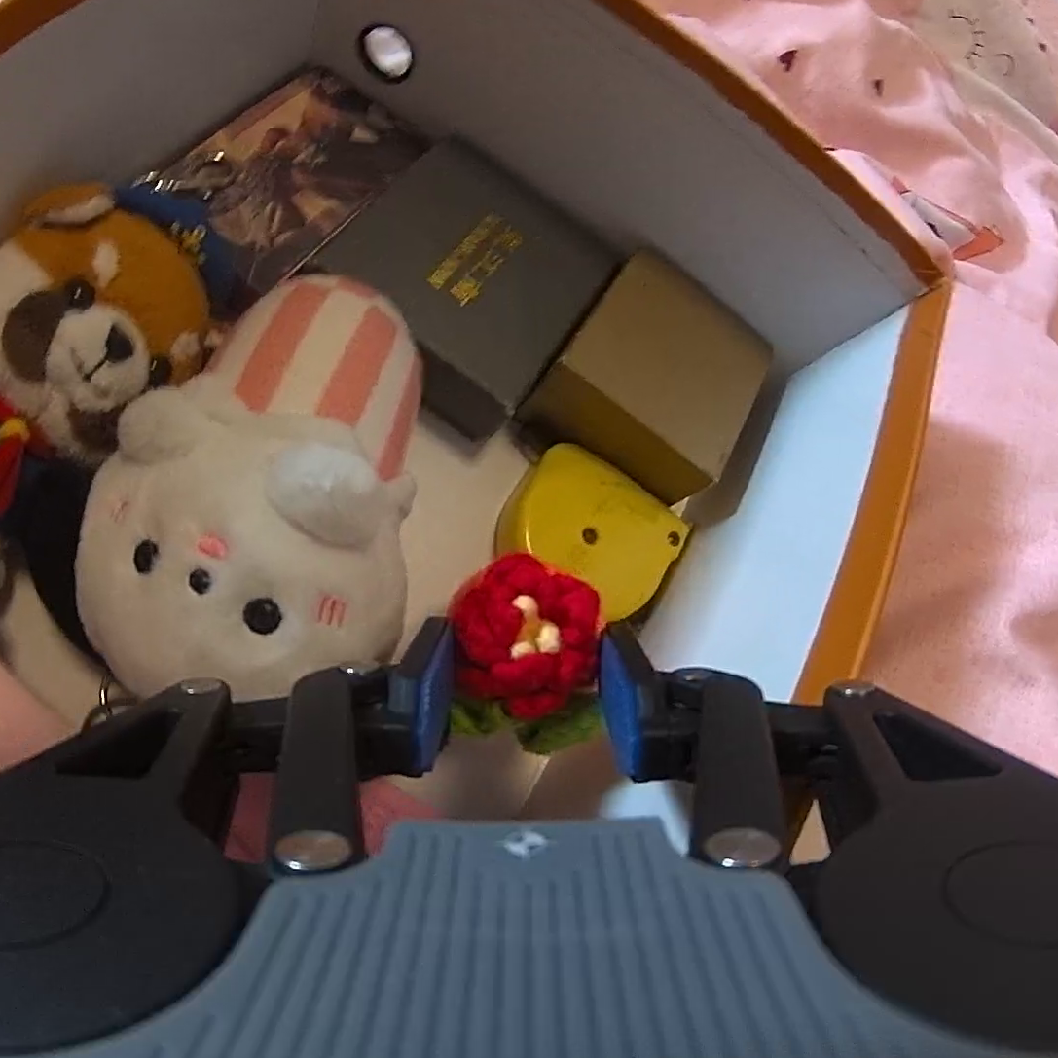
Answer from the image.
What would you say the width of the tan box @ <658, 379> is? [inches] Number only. 2.3
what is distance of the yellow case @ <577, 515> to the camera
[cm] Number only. 21.8
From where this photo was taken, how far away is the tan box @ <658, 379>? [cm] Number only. 21.3
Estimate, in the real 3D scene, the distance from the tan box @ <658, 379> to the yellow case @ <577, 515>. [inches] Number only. 1.9
